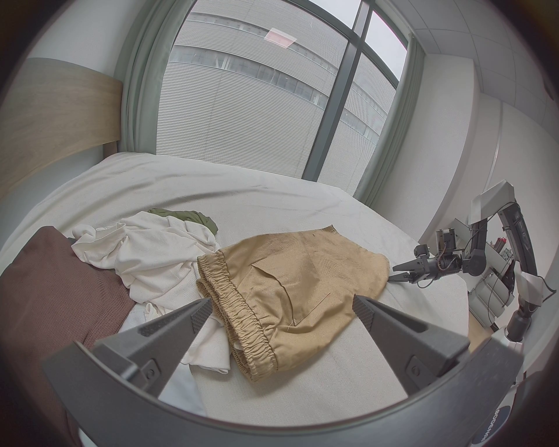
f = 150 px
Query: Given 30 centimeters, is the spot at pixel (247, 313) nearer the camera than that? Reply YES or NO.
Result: YES.
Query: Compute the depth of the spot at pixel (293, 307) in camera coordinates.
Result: Approximately 17.8 centimeters.
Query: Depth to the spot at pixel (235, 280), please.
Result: 18.3 centimeters, roughly.
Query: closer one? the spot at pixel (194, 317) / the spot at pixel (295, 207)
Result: The closer one is the spot at pixel (194, 317).
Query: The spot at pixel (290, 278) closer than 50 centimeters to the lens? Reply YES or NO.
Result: YES.
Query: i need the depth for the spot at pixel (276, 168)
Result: Estimated at 130.3 centimeters.
